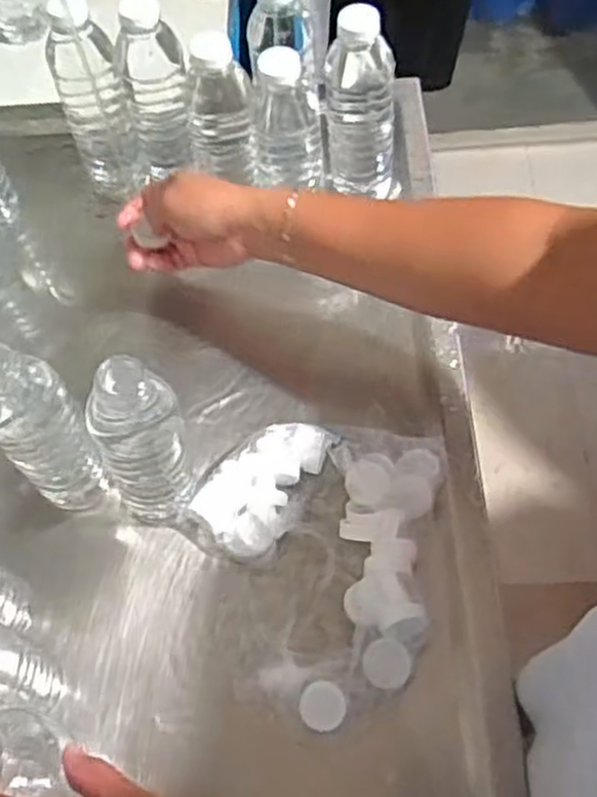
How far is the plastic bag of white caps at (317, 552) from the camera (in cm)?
53.9
